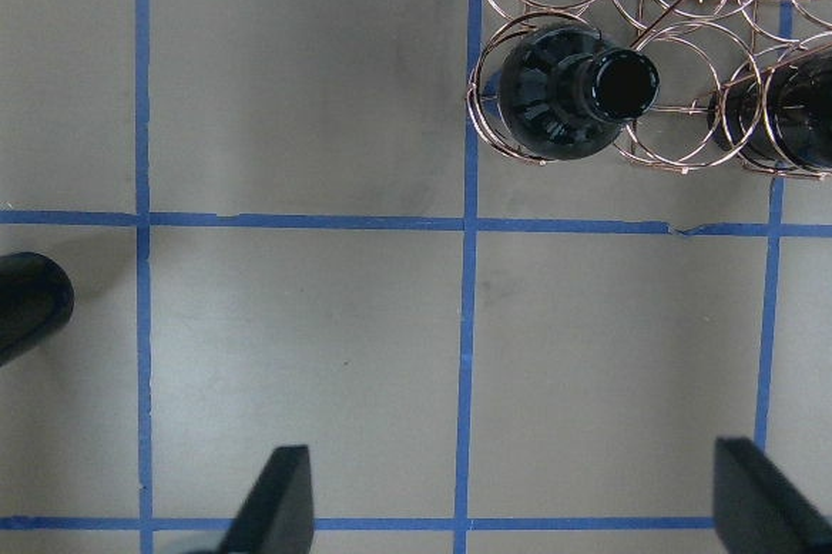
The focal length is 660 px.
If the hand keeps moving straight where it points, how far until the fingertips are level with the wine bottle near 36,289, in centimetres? 29.1 cm.
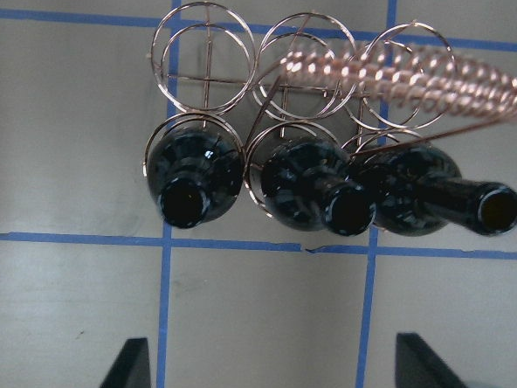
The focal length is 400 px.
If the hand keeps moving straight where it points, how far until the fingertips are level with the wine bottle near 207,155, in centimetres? 12.8 cm.
